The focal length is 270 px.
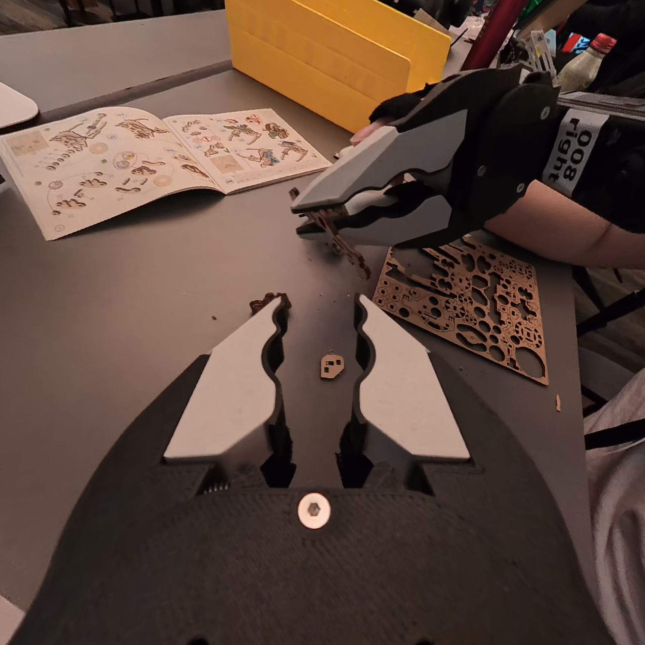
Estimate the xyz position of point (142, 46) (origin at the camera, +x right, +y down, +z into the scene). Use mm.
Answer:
(-262, -401, 394)

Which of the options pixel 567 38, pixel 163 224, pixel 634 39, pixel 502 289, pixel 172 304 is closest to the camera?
pixel 172 304

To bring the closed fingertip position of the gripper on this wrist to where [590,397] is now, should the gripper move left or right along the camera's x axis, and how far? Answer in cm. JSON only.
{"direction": "right", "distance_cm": 41.5}

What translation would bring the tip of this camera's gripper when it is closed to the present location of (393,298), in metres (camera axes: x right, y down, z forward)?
(0.067, -0.008, 0.102)

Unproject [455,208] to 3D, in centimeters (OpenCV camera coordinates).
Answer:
(8.8, -7.5, 17.8)

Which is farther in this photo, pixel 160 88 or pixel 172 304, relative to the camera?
pixel 160 88

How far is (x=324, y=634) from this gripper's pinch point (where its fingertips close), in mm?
129

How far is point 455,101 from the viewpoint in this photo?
0.446 ft

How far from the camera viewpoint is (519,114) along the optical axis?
0.486 feet

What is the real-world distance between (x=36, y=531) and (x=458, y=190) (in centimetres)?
29.6

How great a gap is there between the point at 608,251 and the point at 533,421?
0.244 meters

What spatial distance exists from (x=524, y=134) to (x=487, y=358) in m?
0.172

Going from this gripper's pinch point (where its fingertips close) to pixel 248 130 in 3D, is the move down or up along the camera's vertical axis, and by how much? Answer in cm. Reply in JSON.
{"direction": "up", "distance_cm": 23.2}

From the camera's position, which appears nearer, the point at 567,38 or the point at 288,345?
the point at 288,345

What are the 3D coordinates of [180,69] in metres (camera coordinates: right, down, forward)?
(-0.203, -0.361, 0.386)

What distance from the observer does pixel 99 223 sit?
226mm

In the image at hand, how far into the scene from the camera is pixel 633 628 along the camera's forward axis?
0.669 feet

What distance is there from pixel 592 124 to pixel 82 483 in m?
0.325

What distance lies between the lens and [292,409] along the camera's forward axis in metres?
0.188

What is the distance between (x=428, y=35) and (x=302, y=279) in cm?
49.7

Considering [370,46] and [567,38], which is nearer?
[370,46]

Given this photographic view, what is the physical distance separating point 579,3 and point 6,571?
1.628 meters

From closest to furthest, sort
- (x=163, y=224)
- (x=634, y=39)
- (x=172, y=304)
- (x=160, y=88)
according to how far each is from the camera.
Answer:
(x=172, y=304), (x=163, y=224), (x=160, y=88), (x=634, y=39)

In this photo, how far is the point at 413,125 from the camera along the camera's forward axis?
0.444 ft

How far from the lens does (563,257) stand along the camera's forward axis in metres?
0.341

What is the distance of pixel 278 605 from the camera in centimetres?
4.0

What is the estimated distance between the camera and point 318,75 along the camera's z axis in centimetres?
37.3
